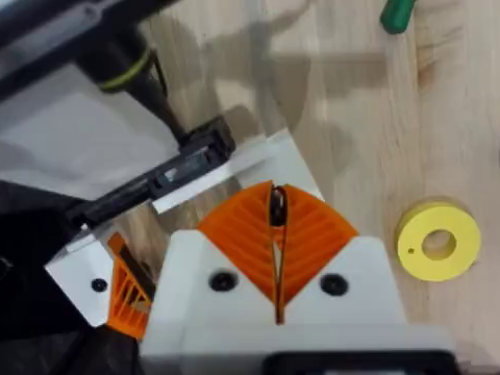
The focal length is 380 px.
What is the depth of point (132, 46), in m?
0.10
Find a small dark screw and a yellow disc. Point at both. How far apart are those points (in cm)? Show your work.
Small dark screw: pixel (332, 281), depth ≈ 13.5 cm
Yellow disc: pixel (440, 265), depth ≈ 41.6 cm
Gap in the image plane ≈ 17.5 cm
Depth gap = 41.6 - 13.5 = 28.1 cm
Distance = √(gap in the image plane² + depth gap²) = √(17.5² + 28.1²) = 33.1 cm
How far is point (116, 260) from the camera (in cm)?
24.0
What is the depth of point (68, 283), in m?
0.24
